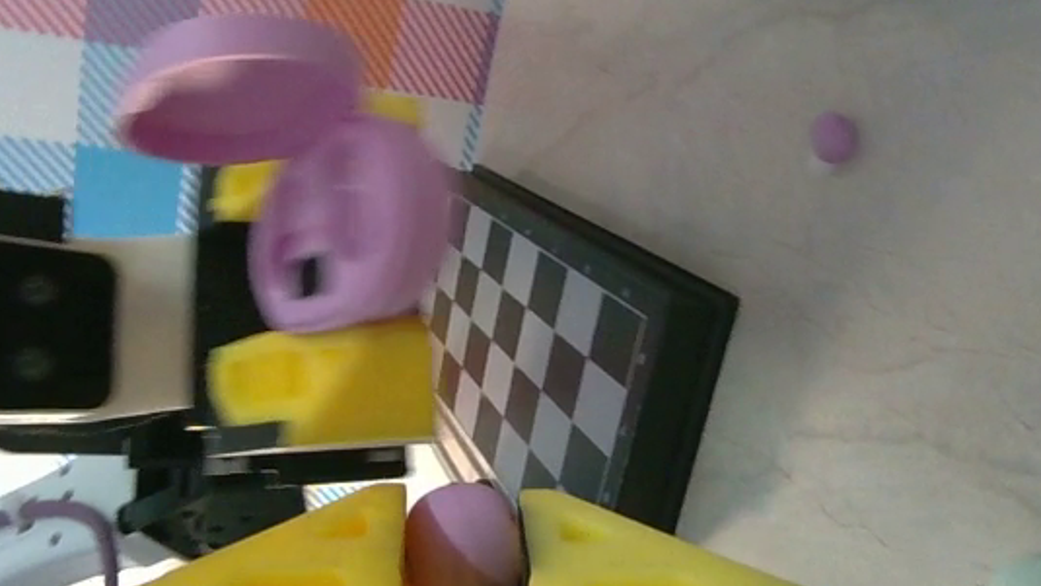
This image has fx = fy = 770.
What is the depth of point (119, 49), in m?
0.63
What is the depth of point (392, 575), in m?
0.07
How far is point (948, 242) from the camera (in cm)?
28.3
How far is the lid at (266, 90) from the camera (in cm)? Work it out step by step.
Actual size ≈ 4.1 cm
Edge pixels: (125, 90), (358, 90)
Apparent size = 358 − 125 = 233 px
Depth = focal length × actual size / apparent size = 770 × 4.1 / 233 = 13.5 cm
